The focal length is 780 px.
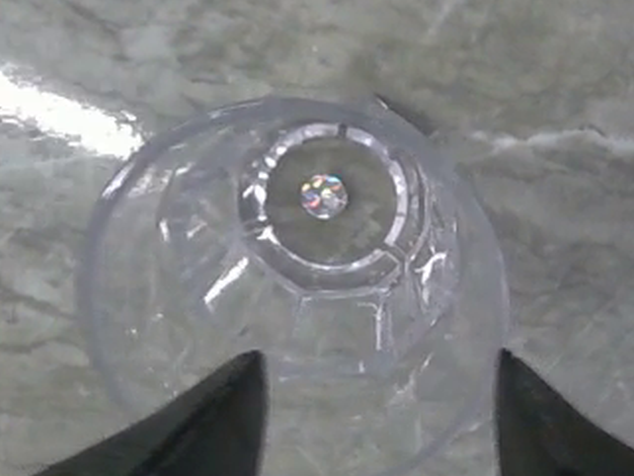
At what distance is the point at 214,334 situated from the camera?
9.99 inches

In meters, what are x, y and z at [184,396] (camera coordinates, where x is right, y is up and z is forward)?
(-0.019, -0.023, 0.116)

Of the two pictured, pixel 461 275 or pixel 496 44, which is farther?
pixel 461 275

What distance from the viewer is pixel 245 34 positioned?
223 millimetres

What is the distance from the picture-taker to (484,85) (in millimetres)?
220

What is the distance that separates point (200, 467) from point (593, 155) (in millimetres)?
164

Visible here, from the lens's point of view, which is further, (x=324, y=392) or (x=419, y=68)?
(x=324, y=392)

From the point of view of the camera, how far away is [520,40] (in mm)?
215

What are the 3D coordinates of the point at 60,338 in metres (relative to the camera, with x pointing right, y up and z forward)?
(-0.082, -0.033, 0.260)

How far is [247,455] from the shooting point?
131mm

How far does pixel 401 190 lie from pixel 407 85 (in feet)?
0.101

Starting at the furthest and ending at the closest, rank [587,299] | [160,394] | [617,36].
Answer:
1. [160,394]
2. [587,299]
3. [617,36]

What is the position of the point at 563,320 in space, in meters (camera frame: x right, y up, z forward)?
(0.079, -0.026, 0.240)

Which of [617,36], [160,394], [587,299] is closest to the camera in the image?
[617,36]

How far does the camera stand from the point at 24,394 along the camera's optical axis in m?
0.268

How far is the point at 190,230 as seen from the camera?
0.243m

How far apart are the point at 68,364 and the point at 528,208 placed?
6.17 inches

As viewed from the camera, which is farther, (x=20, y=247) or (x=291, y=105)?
(x=20, y=247)

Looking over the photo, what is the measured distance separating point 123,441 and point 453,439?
0.579 feet

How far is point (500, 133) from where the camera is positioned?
224 millimetres

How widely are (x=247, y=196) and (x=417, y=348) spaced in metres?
0.072

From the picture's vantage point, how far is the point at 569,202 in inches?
8.96

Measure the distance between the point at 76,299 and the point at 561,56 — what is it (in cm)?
16.6
